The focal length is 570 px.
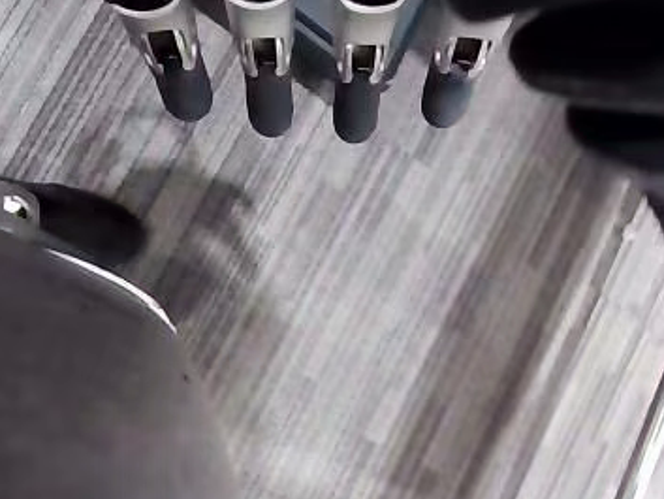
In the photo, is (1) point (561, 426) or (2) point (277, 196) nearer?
(2) point (277, 196)

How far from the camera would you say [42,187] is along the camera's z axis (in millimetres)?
582

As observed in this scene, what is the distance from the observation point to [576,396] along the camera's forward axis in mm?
876

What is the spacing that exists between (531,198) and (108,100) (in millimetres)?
566

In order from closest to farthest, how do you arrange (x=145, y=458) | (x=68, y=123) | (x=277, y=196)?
(x=145, y=458) → (x=68, y=123) → (x=277, y=196)

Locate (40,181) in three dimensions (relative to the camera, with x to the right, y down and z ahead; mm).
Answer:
(-293, -68, 583)

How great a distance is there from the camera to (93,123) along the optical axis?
0.597 m

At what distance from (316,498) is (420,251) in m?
0.343

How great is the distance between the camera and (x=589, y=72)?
0.070m

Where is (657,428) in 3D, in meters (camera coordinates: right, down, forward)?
(0.404, 0.222, 0.703)

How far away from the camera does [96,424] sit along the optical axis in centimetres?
11.8

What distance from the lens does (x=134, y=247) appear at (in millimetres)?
620

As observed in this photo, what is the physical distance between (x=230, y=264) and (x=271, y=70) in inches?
20.35

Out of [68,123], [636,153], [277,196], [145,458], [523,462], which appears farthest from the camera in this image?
[523,462]

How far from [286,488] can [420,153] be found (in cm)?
45.6

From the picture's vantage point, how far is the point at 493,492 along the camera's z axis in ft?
2.715

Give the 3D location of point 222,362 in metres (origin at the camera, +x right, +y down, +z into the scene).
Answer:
(-0.126, 0.132, 0.664)

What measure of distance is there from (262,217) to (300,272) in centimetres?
8.1

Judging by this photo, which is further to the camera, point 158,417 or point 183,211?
point 183,211

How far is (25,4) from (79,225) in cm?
21.7

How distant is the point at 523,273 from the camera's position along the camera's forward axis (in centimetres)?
82.0

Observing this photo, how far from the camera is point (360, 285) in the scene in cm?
72.4

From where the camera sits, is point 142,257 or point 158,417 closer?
point 158,417
